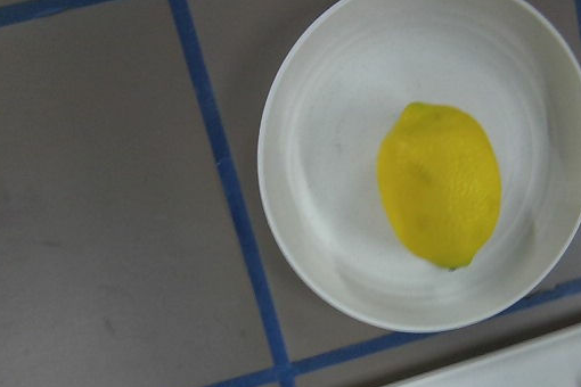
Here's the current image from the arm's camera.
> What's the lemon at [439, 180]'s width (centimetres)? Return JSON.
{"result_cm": 6.3}
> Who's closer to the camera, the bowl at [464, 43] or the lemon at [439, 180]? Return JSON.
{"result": "lemon"}
